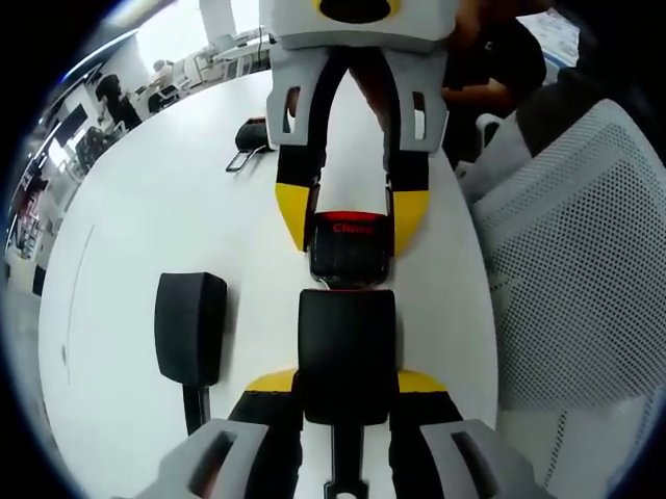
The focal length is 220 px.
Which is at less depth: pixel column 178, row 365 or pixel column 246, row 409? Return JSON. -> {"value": "pixel column 246, row 409"}
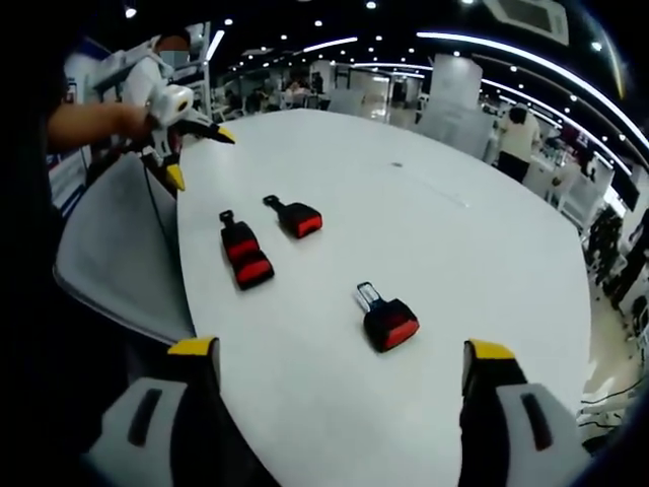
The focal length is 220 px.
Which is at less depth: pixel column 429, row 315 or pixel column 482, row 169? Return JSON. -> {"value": "pixel column 429, row 315"}
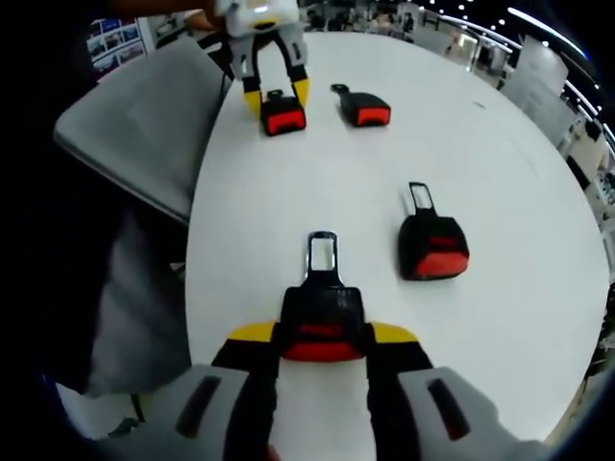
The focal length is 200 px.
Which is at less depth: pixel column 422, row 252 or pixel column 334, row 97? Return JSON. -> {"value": "pixel column 422, row 252"}
